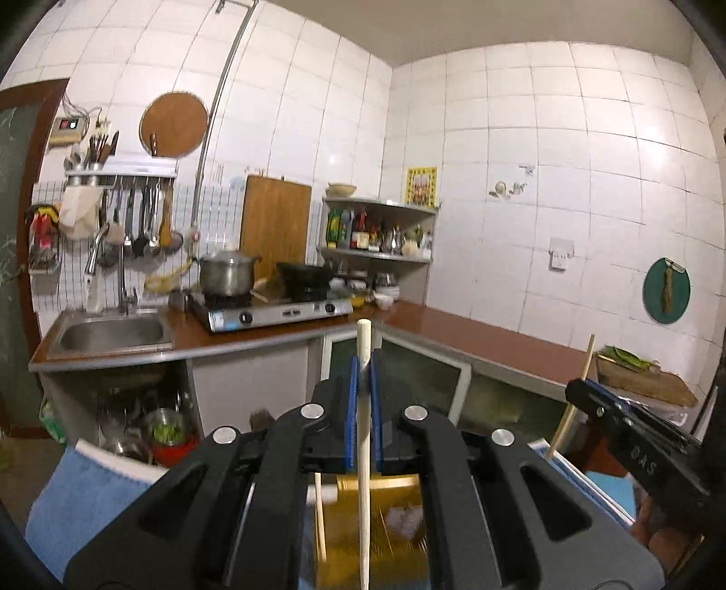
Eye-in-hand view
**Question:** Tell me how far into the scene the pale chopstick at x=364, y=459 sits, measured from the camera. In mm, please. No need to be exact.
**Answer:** 114mm

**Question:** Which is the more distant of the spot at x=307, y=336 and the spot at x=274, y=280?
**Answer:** The spot at x=274, y=280

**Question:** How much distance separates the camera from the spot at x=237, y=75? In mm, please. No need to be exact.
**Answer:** 1078mm

